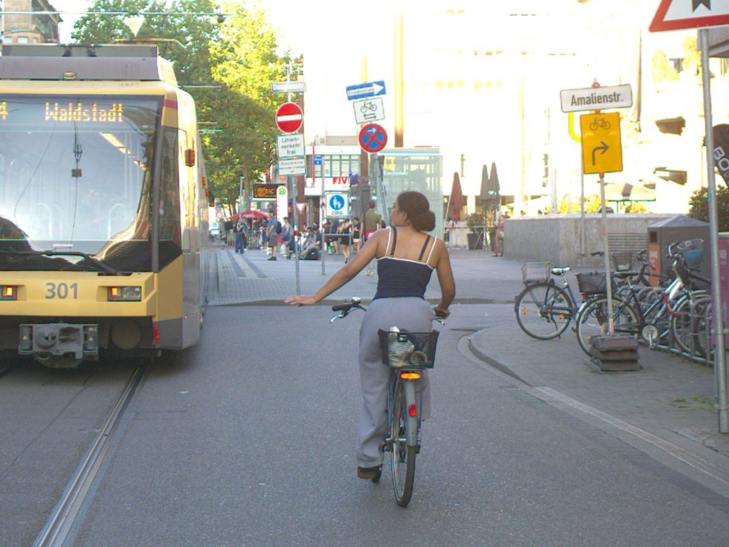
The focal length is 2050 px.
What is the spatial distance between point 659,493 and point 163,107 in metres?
9.24

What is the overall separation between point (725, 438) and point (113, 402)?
18.4 feet

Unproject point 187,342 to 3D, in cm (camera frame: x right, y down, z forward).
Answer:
(-174, 68, 2022)

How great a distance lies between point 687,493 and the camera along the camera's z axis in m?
12.2

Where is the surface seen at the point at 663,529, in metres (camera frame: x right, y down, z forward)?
(1.56, 1.33, 10.81)

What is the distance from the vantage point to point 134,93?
20104 millimetres

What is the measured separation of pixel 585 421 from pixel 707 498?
4651mm

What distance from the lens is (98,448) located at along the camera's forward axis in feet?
46.9

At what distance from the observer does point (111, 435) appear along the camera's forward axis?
15285mm

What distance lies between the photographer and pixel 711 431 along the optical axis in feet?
51.1

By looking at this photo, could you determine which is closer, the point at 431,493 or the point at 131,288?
the point at 431,493

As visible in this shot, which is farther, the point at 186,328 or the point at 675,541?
the point at 186,328

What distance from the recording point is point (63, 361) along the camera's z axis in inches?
777

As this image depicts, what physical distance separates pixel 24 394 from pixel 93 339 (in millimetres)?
955

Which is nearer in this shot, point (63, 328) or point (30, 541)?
point (30, 541)

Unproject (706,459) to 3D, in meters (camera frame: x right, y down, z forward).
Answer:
(2.31, 1.25, 13.99)

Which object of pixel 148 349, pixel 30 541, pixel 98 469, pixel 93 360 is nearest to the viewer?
pixel 30 541

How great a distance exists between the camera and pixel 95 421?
16244mm

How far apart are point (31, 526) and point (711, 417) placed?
306 inches

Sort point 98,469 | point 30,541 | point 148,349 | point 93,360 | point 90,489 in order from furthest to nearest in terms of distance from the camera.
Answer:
point 148,349, point 93,360, point 98,469, point 90,489, point 30,541

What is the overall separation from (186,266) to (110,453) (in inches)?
246

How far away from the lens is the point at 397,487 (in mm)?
11458

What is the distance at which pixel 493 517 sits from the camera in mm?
11003
